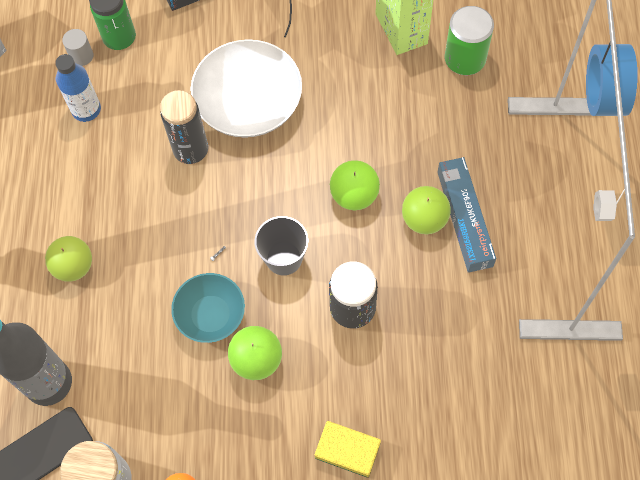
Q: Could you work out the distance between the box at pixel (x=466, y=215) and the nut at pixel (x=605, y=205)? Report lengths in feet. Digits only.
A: 1.1
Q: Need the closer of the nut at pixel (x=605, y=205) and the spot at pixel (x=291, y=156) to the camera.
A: nut at pixel (x=605, y=205)
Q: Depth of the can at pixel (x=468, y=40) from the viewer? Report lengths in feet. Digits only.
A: 5.7
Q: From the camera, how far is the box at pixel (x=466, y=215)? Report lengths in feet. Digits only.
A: 5.5
